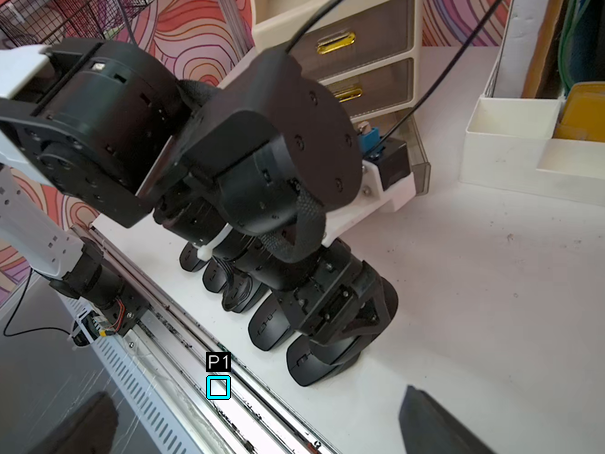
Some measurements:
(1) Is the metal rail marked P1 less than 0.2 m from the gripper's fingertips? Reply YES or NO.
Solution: NO
